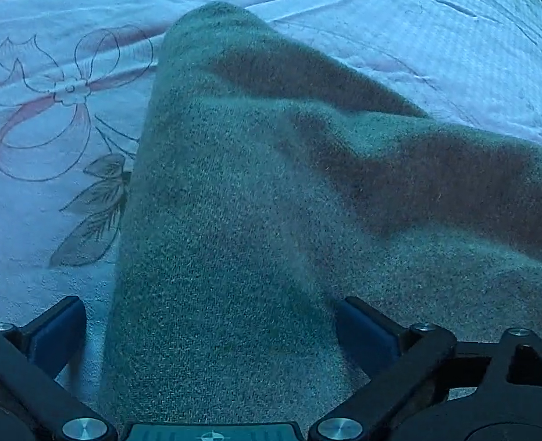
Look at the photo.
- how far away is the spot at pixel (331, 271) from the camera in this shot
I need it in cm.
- 15.0cm
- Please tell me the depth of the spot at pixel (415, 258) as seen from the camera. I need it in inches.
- 6.4in
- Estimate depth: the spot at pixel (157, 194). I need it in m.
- 0.133m
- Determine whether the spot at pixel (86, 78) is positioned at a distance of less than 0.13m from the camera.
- No
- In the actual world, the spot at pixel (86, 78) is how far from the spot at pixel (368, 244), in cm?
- 16.7cm
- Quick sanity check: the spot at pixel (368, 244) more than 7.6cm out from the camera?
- Yes
